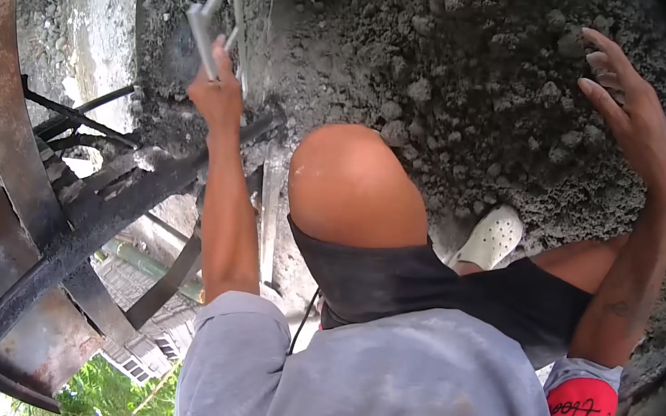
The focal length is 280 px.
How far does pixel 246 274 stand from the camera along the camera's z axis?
0.358m

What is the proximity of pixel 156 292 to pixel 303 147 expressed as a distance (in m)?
0.532

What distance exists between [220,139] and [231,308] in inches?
8.87

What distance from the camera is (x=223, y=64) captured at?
29.7 centimetres

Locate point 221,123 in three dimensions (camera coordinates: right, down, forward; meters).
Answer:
(-0.146, -0.116, 0.341)

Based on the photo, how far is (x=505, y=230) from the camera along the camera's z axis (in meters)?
0.507

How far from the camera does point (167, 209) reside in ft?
3.506

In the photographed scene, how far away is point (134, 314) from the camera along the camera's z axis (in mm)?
464

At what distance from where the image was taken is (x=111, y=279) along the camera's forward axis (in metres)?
1.287

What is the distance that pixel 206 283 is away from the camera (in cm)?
33.1

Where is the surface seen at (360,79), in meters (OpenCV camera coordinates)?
(0.062, -0.267, 0.534)

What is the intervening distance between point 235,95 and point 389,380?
357 mm

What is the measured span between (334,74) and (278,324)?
0.503 meters

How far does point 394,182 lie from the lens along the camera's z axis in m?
0.207

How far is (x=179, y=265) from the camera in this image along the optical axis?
589 mm

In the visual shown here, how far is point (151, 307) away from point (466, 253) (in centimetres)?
71.1

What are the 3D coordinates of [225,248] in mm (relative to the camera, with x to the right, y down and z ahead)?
(-139, 53, 340)
